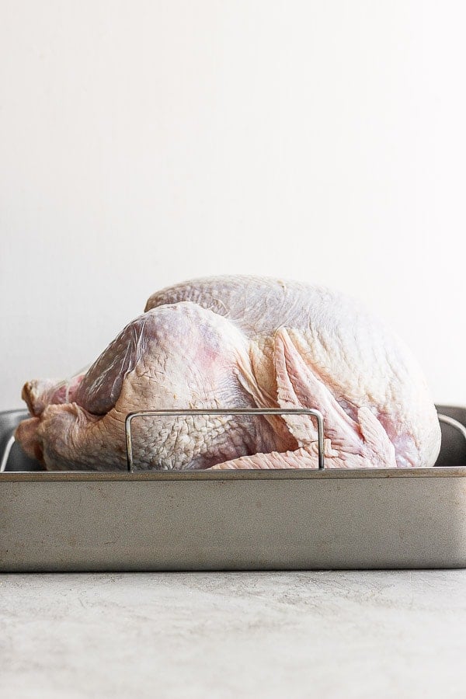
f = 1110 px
(1) What is the longest dimension of the metal rack handle at (228, 412)? [cm]
Solution: 16.7 centimetres
(2) Along its longest axis, how long is the raw turkey? [cm]
Solution: 35.7 centimetres
(3) The raw turkey at (239, 373) from the metal rack handle at (228, 412), distance? [cm]
Solution: 7.2 centimetres
(4) What's the distance to the raw turkey from the camera position? [cm]
Solution: 99.5 centimetres
